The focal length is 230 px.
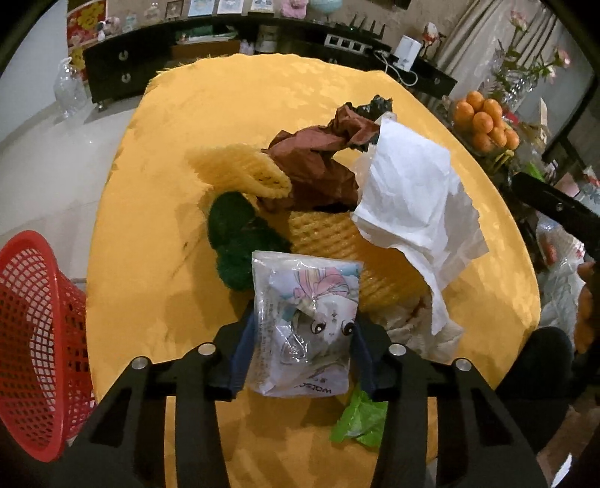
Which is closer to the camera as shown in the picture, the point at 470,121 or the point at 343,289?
the point at 343,289

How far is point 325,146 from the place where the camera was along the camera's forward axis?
123 millimetres

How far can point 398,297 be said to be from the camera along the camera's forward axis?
4.66 inches

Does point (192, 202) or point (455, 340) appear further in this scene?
point (192, 202)

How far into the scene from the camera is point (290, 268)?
0.333 ft

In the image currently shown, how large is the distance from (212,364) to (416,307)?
11.5 cm

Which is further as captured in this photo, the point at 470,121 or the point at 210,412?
the point at 470,121

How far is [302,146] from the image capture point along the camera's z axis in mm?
120

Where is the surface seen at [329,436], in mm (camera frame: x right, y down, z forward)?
(17, 112, 106)

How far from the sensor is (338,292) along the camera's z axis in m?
0.100

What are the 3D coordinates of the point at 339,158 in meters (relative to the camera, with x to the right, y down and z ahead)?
(0.041, -0.094, 0.225)

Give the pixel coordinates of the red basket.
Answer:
(36, 337)

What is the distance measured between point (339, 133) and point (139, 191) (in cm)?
16.2

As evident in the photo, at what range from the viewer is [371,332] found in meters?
0.090

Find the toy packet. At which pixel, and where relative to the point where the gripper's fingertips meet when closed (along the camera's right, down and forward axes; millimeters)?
(305,322), offset (3, -3, -34)

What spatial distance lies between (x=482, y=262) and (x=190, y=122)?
36.7 centimetres

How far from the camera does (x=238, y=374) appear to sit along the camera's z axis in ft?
0.239

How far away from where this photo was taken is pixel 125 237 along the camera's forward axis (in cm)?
13.5

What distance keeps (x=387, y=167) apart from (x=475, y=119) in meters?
0.454
